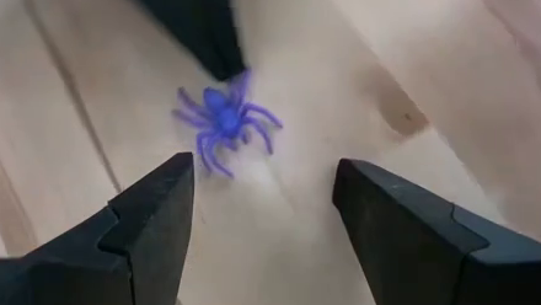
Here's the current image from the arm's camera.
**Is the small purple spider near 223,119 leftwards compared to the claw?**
yes

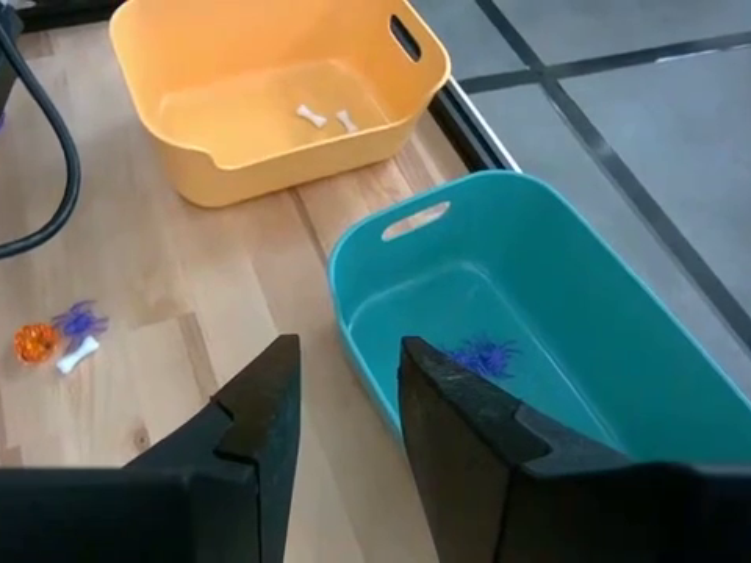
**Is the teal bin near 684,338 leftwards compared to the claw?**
no

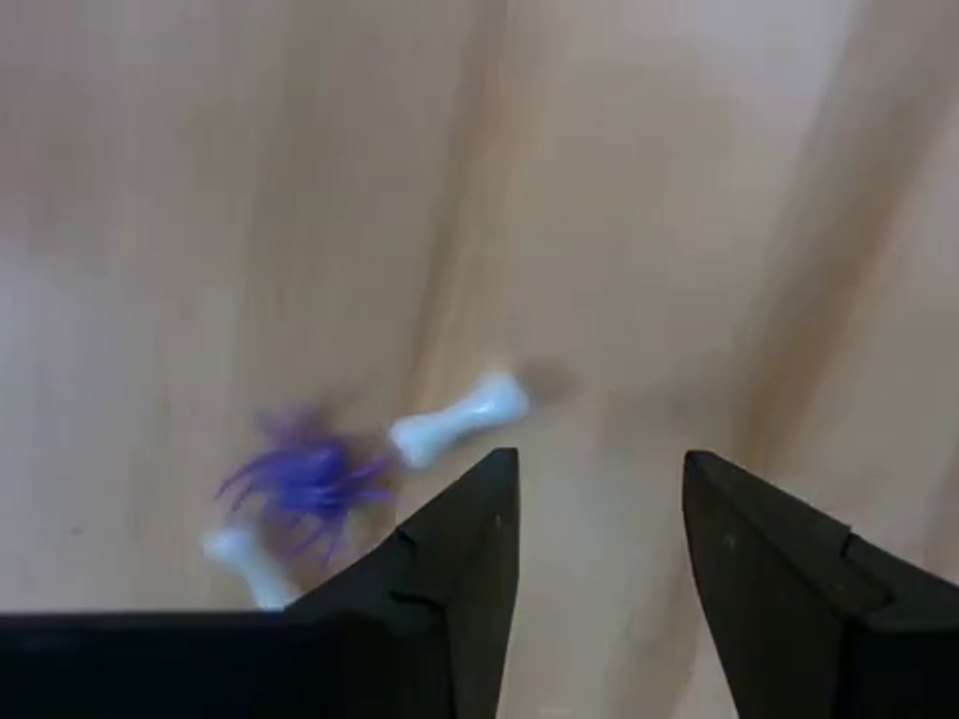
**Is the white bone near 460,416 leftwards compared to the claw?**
yes

